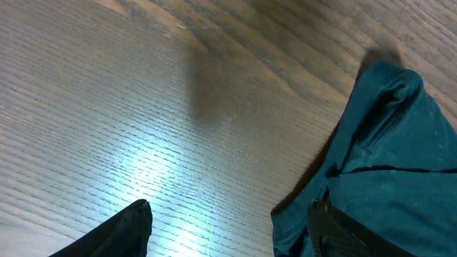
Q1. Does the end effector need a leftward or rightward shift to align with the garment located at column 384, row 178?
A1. right

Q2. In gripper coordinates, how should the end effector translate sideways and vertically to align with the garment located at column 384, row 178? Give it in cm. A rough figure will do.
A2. right 14, then down 6

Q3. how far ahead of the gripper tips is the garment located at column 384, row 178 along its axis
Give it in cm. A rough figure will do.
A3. 10

